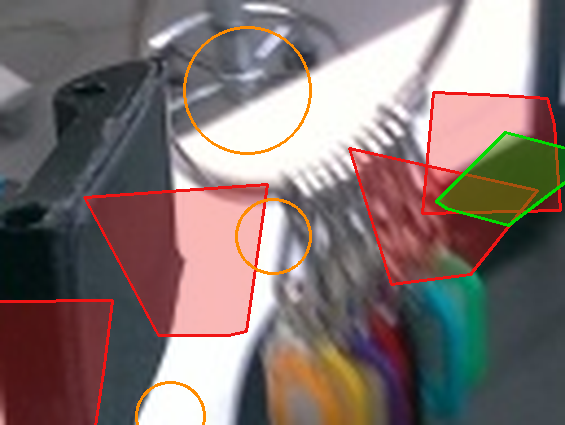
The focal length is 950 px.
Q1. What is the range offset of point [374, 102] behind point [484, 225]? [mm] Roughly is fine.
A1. 97 millimetres.

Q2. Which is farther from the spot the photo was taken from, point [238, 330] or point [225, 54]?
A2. Point [225, 54].

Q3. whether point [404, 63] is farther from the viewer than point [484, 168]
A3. Yes.

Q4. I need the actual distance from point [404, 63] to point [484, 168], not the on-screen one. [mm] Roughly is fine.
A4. 140 millimetres.

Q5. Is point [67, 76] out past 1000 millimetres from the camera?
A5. Yes.

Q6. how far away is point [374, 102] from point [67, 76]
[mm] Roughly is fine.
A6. 1268 millimetres.

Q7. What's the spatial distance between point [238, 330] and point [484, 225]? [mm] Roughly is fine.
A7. 91 millimetres.

